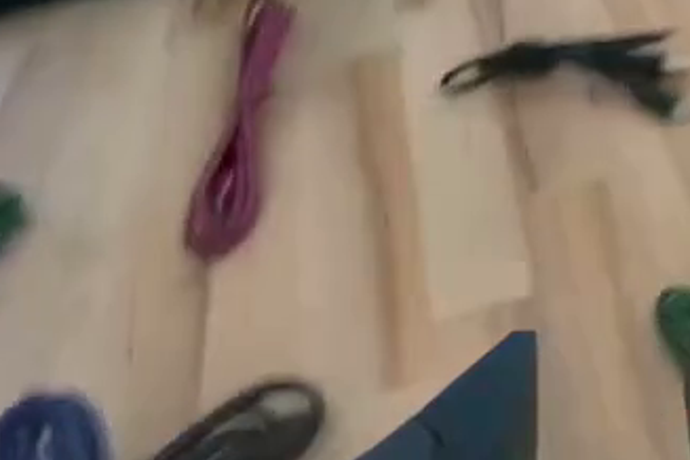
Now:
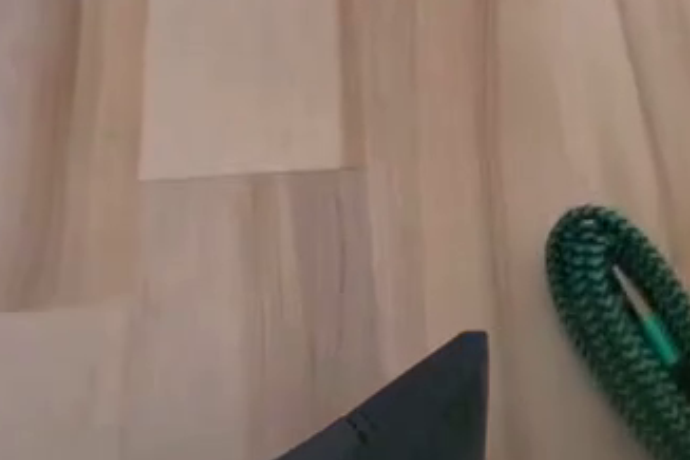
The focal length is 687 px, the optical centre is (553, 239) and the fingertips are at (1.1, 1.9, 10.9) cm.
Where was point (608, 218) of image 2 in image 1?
[687, 291]
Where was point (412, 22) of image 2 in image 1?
[559, 211]
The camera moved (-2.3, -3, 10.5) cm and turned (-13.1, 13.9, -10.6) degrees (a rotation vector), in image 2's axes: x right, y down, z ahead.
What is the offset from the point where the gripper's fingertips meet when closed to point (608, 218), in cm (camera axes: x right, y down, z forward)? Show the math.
In image 1: (687, 291)
Lens distortion: small
Without the rotation = (687, 291) rotated by (13.1, -13.9, 10.6) degrees = (522, 142)
Disparity in x = 522 - 608 = -86 px
Pixels from centre = 522 - 553 = -31 px
Depth = (focal length * move right - pixels from centre * move ahead) / disparity = (687 * (-2.3) - (-31) * 10.5) / (-86) = (-1580.1 - (-325.5)) / (-86) = -1254.6 / (-86) = 14.6 cm
Right of the camera = (x - centre x) * depth / focal length = (608 - 553) * 14.6 / 687 = 1.2 cm
Down from the camera = (y - centre y) * depth / focal length = (218 - 239) * 14.6 / 687 = -0.4 cm
From the fingertips = (right, down, depth) - fingertips = (1.2, -0.4, 14.6) - (1.1, 1.9, 10.9) = (0.1, -2.3, 3.7) cm
Between the fingers? no
